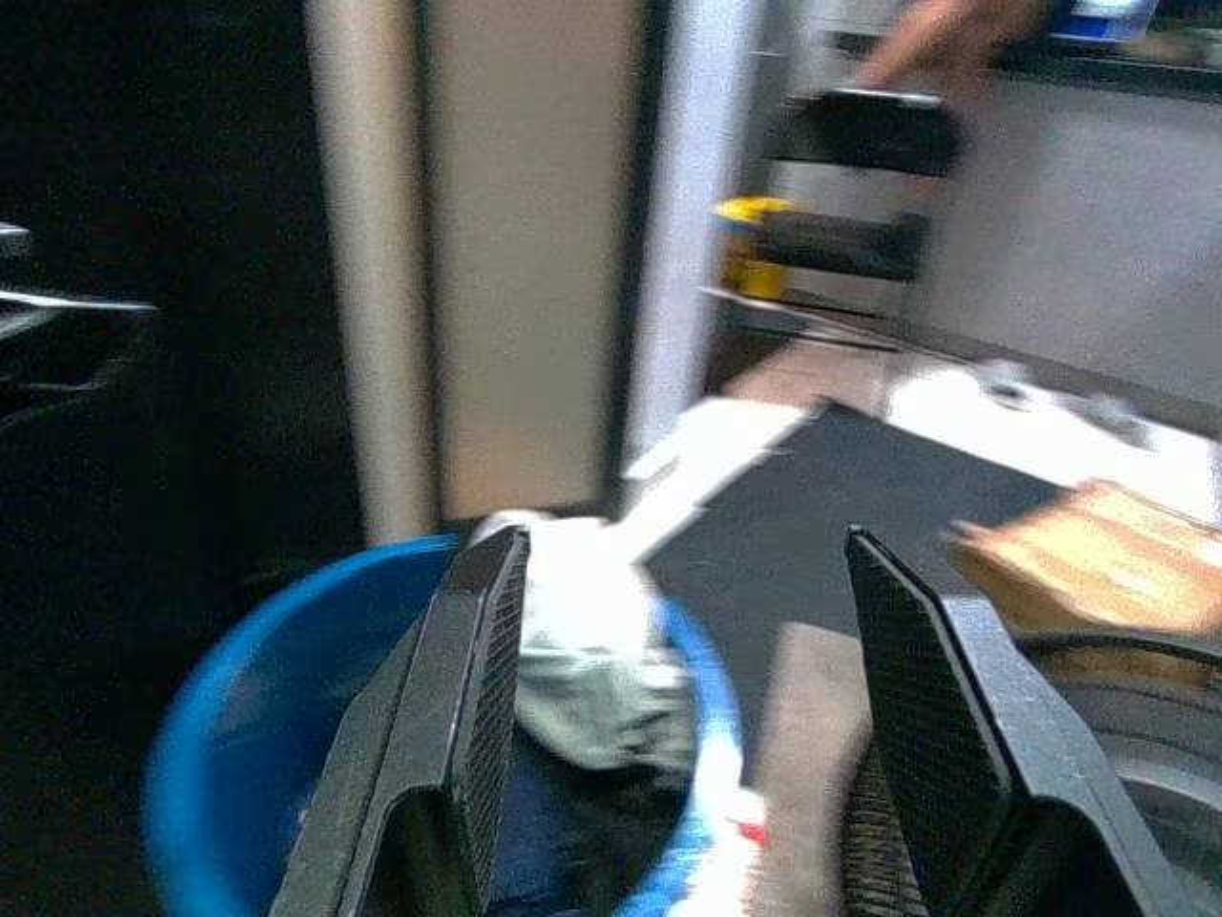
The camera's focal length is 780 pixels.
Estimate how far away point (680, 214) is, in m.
1.232
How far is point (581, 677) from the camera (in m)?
0.459
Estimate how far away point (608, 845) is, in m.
0.460
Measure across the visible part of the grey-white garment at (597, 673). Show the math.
Real size ≈ 17.0 cm
Endpoints: (560, 520), (620, 767)
Size in the image = √((620 - 560)² + (767 - 520)²) = 254 px
